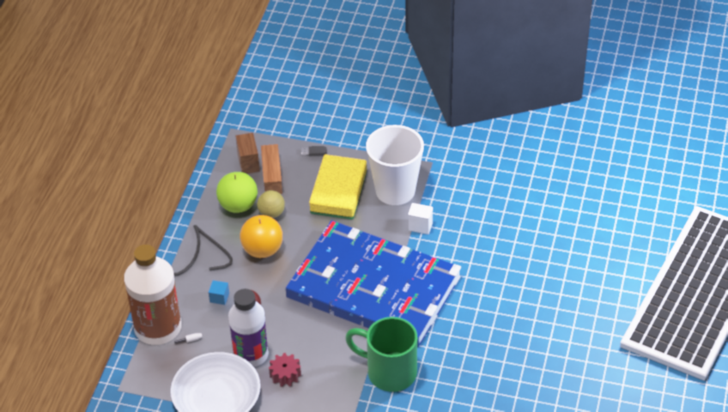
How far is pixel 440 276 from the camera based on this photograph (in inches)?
98.21

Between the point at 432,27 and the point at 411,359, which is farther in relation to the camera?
the point at 432,27

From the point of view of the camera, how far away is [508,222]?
2596 millimetres

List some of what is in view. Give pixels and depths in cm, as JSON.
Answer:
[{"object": "block", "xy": [247, 153], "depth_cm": 264.7}, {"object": "cup", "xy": [395, 162], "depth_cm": 264.2}]

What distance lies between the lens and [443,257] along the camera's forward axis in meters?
2.551

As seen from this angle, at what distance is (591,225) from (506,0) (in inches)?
14.61

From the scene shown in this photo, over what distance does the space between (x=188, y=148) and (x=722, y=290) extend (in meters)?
1.662

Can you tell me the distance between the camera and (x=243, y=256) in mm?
2559

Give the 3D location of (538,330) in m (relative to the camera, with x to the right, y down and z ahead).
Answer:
(0.256, 0.182, 2.453)

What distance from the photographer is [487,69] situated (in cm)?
266.3

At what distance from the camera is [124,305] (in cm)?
351.9

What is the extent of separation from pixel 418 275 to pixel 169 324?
376 millimetres

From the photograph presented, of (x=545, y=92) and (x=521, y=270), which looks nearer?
(x=521, y=270)

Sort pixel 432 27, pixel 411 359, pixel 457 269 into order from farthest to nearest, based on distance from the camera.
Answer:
pixel 432 27 → pixel 457 269 → pixel 411 359

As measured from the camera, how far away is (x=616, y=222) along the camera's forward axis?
2.592 m

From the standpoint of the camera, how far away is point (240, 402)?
2367 millimetres

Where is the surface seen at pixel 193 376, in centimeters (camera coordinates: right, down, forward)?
(-24.4, 24.4, 239.4)

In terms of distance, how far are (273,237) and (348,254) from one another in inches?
4.55
